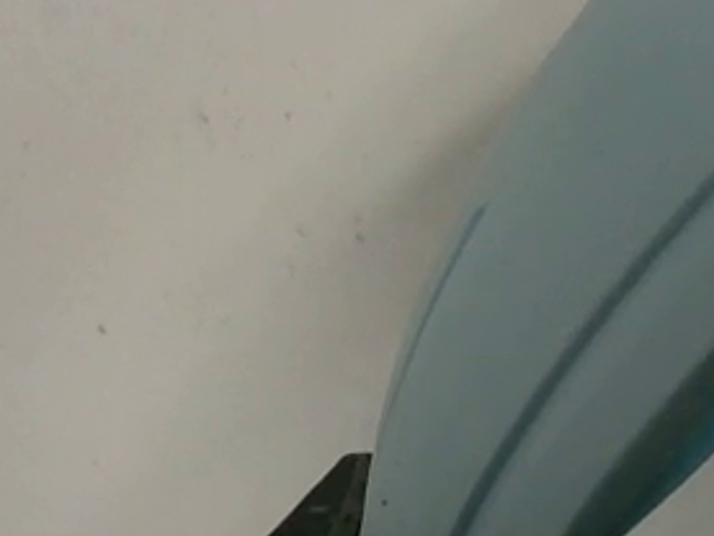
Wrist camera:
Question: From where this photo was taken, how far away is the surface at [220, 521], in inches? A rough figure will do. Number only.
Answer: 15

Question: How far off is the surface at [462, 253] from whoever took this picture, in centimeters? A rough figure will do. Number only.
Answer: 9

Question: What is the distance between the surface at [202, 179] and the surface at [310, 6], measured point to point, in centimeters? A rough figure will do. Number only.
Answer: 6

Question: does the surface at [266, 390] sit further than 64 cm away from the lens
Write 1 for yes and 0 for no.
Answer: 0

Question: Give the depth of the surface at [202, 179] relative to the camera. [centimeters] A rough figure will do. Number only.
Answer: 32

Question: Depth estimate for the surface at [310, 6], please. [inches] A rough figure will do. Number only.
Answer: 12

